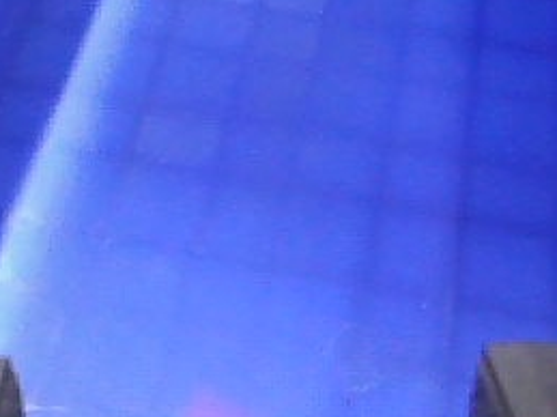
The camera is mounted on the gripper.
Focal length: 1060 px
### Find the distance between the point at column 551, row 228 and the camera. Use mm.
390mm

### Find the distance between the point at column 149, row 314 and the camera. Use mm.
362mm

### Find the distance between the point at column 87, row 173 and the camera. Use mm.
393mm

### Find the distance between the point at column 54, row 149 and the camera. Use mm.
398mm

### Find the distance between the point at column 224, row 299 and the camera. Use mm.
367mm

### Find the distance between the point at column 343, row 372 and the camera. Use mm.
354mm

